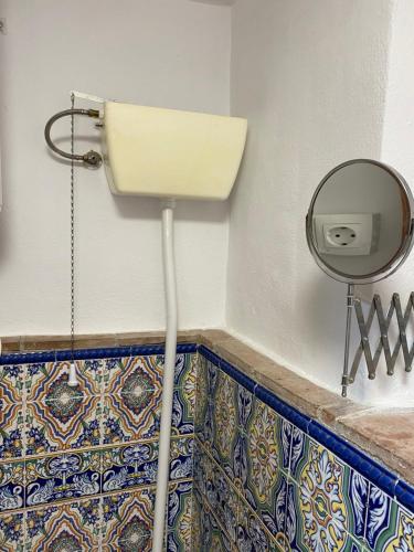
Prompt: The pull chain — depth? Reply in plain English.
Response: Close to 1.65m.

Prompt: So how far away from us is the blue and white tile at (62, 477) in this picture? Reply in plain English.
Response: Somewhere near 1.68m.

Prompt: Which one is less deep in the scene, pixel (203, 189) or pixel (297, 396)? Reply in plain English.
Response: Pixel (297, 396), it seems.

